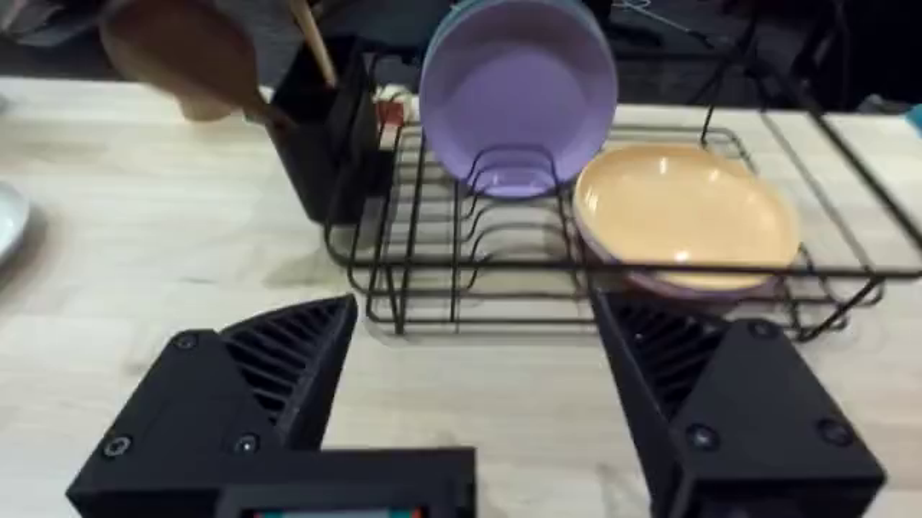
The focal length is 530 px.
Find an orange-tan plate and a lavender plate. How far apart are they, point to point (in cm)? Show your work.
Orange-tan plate: at (673, 206), depth: about 46.6 cm
Lavender plate: at (520, 79), depth: about 47.6 cm
Offset across the image: about 17.7 cm
Depth offset = 47.6 - 46.6 = 1.0 cm
Distance = sqrt(offset across the image^2 + depth offset^2) = sqrt(17.7^2 + 1.0^2) = 17.7 cm
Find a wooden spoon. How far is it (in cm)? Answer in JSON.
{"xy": [177, 35], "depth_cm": 27.5}
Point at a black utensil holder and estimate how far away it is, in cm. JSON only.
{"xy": [324, 150], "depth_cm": 38.0}
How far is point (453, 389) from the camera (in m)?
0.374
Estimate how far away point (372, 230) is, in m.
0.479
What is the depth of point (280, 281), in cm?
44.0
